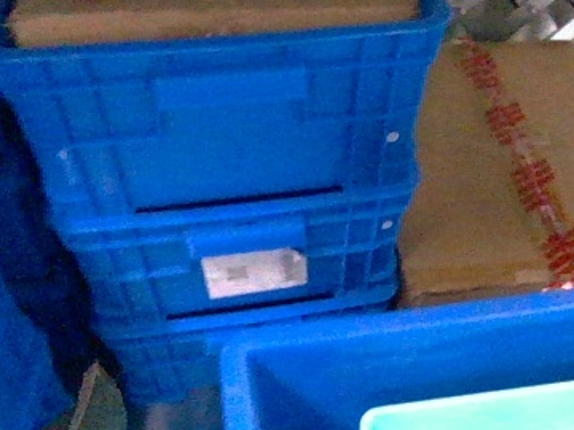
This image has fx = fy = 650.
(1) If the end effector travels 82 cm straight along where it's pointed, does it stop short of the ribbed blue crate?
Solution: No.
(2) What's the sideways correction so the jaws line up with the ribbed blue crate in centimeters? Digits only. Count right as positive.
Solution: -10.5
